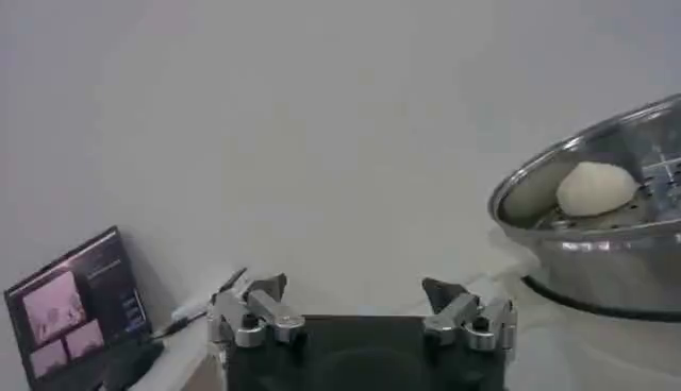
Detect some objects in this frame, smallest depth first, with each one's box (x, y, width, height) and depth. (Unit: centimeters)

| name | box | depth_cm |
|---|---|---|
| metal steamer pot | [488, 95, 193, 227] | 23.4 |
| white steamed bun | [557, 162, 81, 55] | 38.6 |
| black laptop | [4, 226, 147, 165] | 77.8 |

